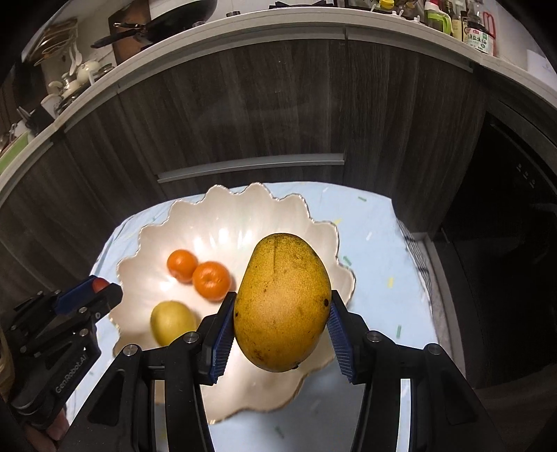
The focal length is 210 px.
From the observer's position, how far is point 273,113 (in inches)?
17.30

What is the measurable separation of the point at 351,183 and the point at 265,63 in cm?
39.9

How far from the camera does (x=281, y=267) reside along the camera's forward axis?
3.97 inches

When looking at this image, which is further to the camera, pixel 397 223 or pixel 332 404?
pixel 397 223

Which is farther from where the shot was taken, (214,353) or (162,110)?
(162,110)

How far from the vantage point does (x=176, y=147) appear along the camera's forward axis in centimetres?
51.1

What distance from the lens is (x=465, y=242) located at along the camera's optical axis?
0.488m

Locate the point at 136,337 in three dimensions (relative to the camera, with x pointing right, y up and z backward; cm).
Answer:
(-17.0, -11.4, -19.0)

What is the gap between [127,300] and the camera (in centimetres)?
21.2

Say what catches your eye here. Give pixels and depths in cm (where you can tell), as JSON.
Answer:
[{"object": "white scalloped bowl", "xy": [222, 216], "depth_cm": 29.0}, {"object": "yellow lemon", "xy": [172, 321], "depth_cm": 18.6}, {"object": "small table", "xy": [376, 250], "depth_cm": 26.4}, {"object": "dark appliance", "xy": [504, 226]}, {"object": "large yellow mango", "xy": [282, 300], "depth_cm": 9.1}]

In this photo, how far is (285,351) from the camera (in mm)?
85

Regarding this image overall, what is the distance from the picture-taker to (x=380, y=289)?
0.762 ft

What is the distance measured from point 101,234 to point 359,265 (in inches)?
38.39

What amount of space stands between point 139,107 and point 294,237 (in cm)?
58.9

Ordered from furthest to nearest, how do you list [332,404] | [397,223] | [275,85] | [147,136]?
[147,136], [275,85], [397,223], [332,404]

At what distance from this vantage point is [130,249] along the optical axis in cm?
32.4

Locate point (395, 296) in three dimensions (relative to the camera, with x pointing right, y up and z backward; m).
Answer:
(0.134, -0.066, -0.222)

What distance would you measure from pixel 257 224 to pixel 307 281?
194 millimetres
